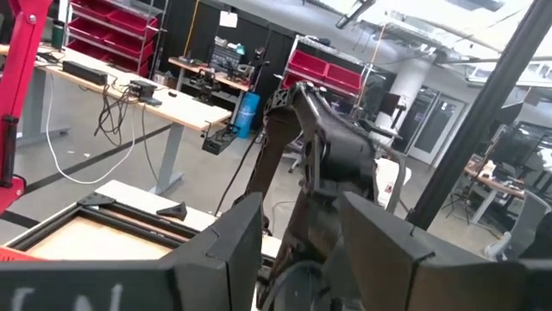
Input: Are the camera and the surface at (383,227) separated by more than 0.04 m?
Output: Yep.
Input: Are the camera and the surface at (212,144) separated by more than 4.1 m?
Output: Nope.
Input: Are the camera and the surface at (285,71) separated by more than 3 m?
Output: Yep.
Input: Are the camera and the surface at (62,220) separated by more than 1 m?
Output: Nope.
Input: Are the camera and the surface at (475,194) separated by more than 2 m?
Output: Yep.
